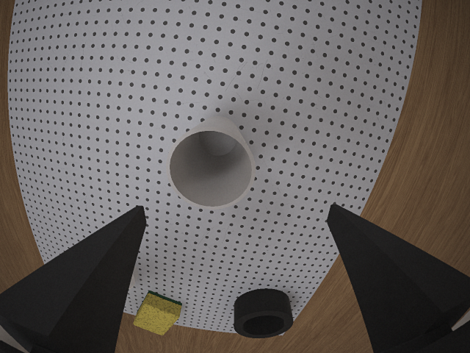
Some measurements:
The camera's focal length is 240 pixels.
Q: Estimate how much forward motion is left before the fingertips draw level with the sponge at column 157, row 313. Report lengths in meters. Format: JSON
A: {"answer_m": 0.132}
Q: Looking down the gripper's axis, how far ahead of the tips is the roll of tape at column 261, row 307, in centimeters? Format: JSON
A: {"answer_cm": 11.8}
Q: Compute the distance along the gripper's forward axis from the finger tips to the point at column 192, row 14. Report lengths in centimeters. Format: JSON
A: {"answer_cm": 16.1}
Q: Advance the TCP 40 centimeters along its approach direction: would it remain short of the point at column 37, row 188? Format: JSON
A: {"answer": false}
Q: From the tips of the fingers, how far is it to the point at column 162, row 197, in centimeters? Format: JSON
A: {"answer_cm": 20.4}
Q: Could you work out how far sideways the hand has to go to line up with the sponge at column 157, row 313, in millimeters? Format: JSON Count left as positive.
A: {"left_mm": 129}
